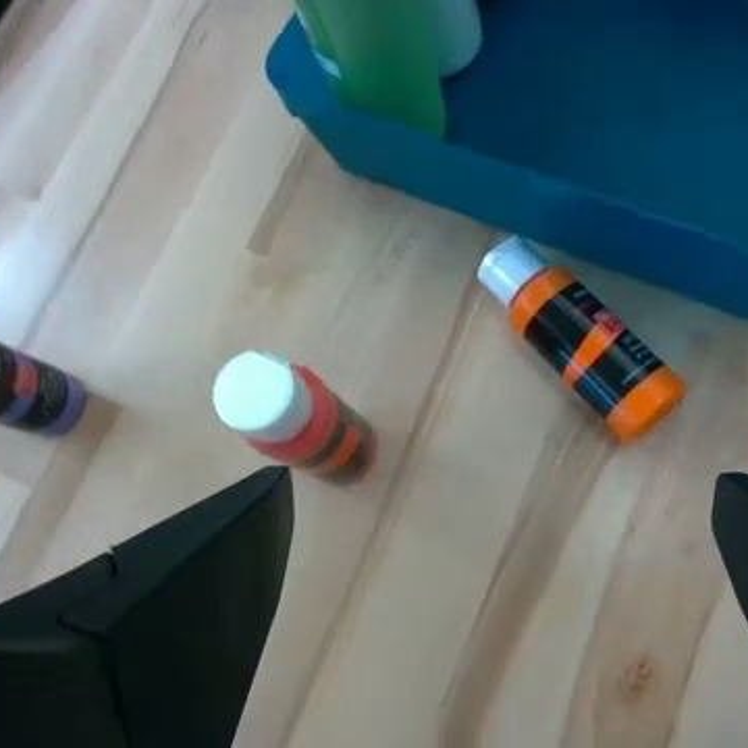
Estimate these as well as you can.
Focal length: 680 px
- Would the orange bottle at (620, 377) be too far for the gripper if its fingertips can move just 0.3 metres? Answer yes or no.
- No
- in the photo, which way should the gripper shift sideways to get out of the way of the light-green bottle at (370, 40)?
- Right
- would the gripper's fingertips end up beyond the light-green bottle at (370, 40) after going 0.4 metres forward? Answer yes or no.
- Yes
- If someone slid the orange bottle at (620, 377) over to the light-green bottle at (370, 40), would it travel up or down in the frame?
- Up
